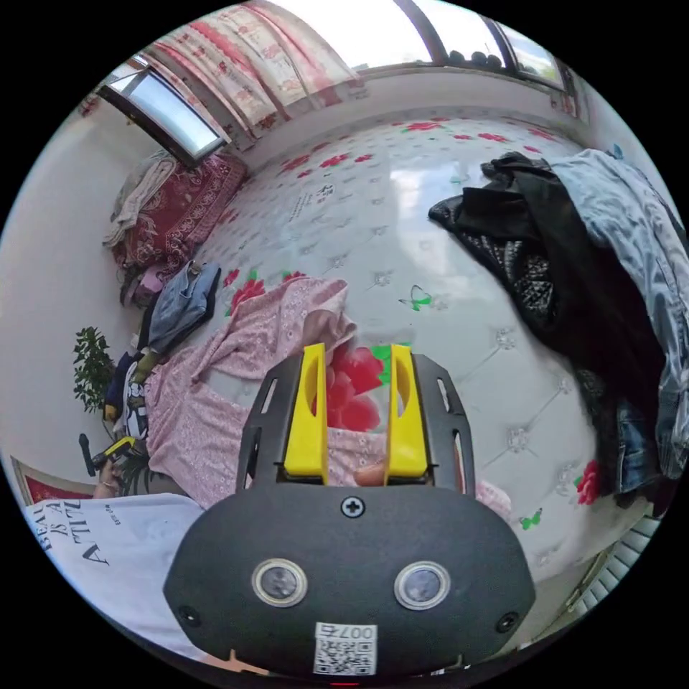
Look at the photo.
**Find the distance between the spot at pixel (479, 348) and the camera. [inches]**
Around 10.1 inches

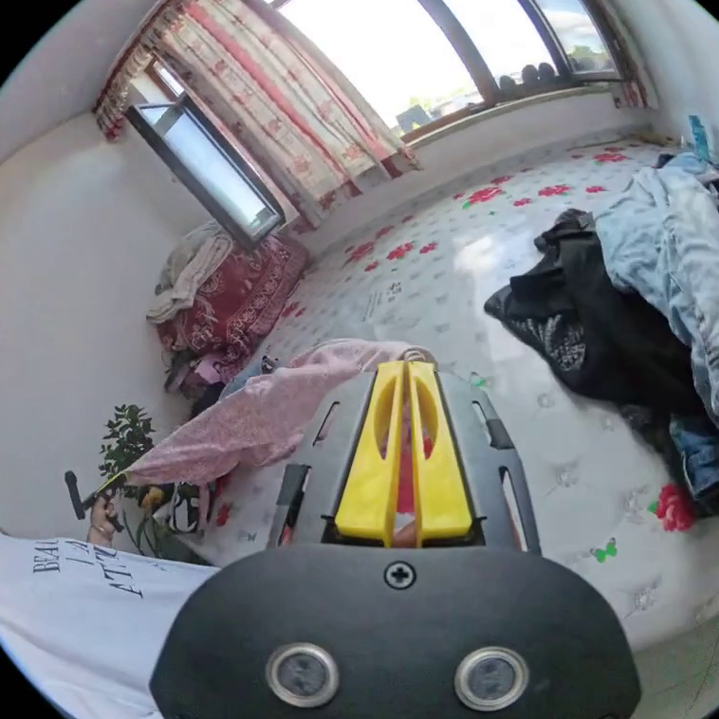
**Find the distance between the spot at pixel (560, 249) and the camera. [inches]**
Around 20.8 inches

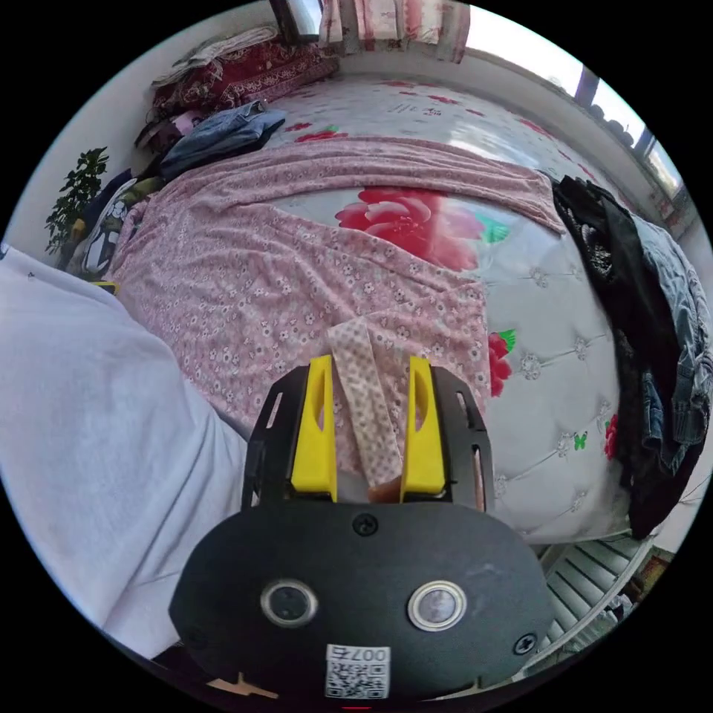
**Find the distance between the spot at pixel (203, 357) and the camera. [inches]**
Around 8.8 inches

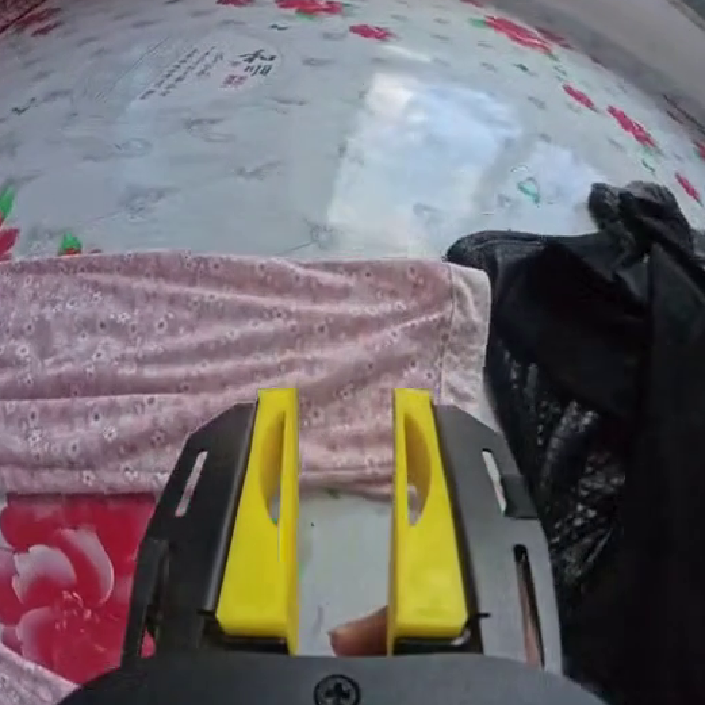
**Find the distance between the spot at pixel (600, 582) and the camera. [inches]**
Around 9.0 inches

